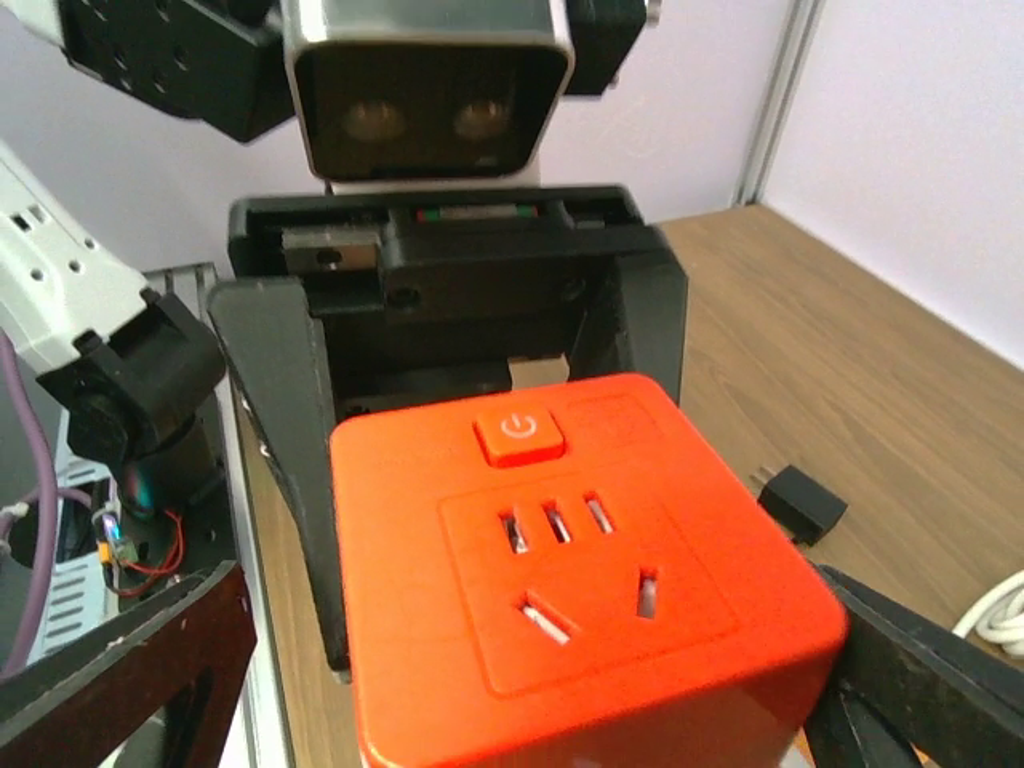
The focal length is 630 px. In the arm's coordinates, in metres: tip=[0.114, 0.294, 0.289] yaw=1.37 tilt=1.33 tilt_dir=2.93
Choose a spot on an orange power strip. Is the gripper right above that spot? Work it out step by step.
Orange power strip: pixel (573, 592)
Going straight down, the gripper lands at: (517, 601)
Error right in the image ≈ 0.005 m
Error up in the image ≈ -0.010 m
Image right, in the arm's axes = (cos(yaw), sin(yaw)) = (cos(1.37), sin(1.37)) = (0.199, 0.980)
Image up, in the arm's axes = (-sin(yaw), cos(yaw)) = (-0.980, 0.199)
Move = error right · image right + error up · image up = 0.005 · (0.199, 0.980) + (-0.010) · (-0.980, 0.199) = (0.011, 0.003) m
Goal = tip + move = (0.114, 0.294) + (0.011, 0.003) = (0.125, 0.297) m
Distance to move = √(0.011² + 0.003²) = 0.011 m
Lined up (within 0.02 m)? 0.011 < 0.02, so yes
